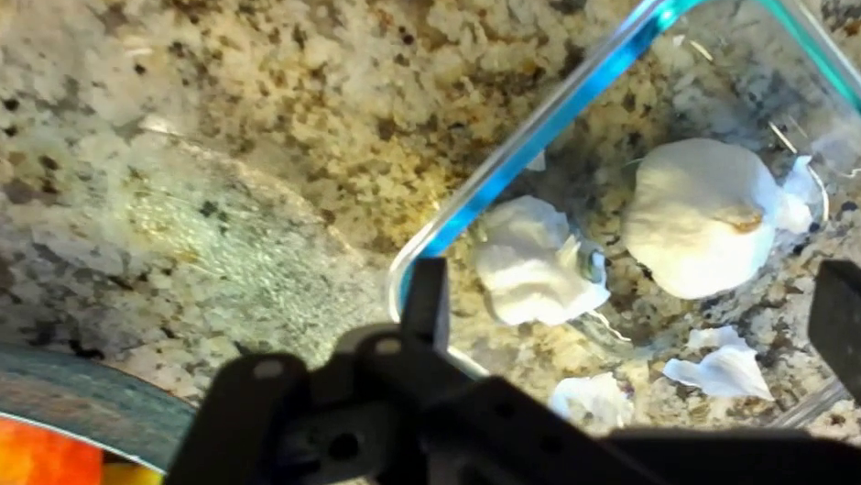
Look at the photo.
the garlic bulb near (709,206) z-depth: 23.5 cm
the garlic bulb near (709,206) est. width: 5.6 cm
